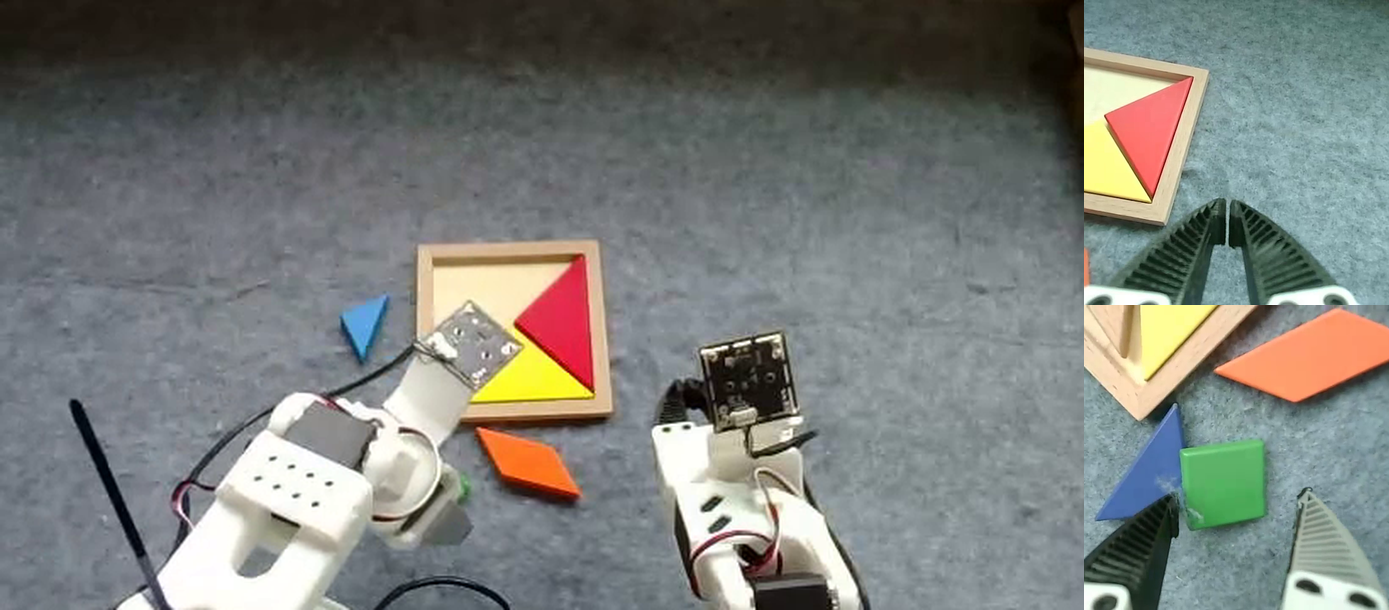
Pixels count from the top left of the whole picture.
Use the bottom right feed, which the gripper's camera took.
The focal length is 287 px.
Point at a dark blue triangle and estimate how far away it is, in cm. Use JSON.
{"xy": [1150, 473], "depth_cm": 12.7}
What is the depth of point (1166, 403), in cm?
12.6
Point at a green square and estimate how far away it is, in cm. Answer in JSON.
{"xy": [1223, 483], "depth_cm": 12.1}
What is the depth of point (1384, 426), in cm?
12.1
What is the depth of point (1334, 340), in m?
0.106
